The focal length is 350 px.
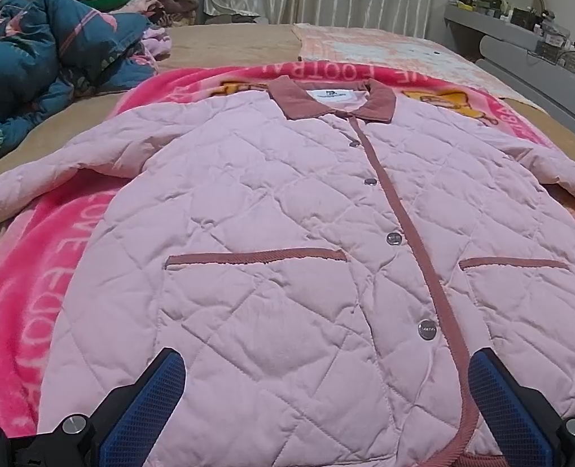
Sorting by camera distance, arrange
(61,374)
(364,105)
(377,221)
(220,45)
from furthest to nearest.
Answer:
1. (220,45)
2. (364,105)
3. (377,221)
4. (61,374)

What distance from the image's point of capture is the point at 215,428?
0.174 m

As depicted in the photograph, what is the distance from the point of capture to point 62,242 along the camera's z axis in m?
0.327

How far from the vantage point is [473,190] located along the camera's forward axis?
385 mm

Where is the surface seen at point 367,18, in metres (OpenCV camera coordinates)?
(0.606, -1.810, 2.452)

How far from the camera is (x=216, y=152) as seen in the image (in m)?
0.420

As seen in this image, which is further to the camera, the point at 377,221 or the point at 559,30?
the point at 559,30

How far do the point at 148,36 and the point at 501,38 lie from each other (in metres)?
2.116

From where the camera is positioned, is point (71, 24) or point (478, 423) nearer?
point (478, 423)

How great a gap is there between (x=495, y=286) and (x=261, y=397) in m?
0.206

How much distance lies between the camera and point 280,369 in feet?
0.659

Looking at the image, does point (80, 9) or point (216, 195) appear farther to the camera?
point (80, 9)

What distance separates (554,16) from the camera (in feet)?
4.958

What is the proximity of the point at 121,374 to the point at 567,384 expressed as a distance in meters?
0.314

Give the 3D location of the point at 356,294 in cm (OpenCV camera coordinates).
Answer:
(5.0, 4.4, 24.6)

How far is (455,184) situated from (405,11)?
2.777 m

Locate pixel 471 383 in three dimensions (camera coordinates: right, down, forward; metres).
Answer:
(0.062, 0.051, 0.098)

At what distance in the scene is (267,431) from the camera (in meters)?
0.174

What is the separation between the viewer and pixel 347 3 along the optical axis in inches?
93.05

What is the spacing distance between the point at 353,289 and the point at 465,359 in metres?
0.097

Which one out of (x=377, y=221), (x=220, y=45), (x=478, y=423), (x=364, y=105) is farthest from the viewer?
(x=220, y=45)

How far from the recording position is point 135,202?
32.7cm

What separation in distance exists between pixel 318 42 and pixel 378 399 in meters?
1.312
